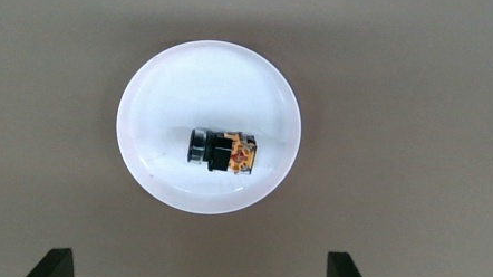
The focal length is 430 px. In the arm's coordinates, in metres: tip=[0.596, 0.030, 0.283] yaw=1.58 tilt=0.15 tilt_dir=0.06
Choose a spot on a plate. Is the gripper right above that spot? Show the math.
Plate: at (219, 86)
Spot straight below the gripper: (216, 90)
Gap right in the picture ≈ 0.003 m
Gap up in the picture ≈ 0.005 m
Picture right, in the arm's axes = (cos(yaw), sin(yaw)) = (cos(1.58), sin(1.58)) = (-0.009, 1.000)
Picture up, in the arm's axes = (-sin(yaw), cos(yaw)) = (-1.000, -0.009)
Move = gap right × picture right + gap up × picture up = 0.003 × (-0.009, 1.000) + 0.005 × (-1.000, -0.009) = (-0.005, 0.003) m
New position = tip + move = (0.596, 0.030) + (-0.005, 0.003) = (0.591, 0.033) m
Length of the move = √((-0.005)² + 0.003²) = 0.006 m
Lined up (within 0.02 m)? 0.006 < 0.02, so yes
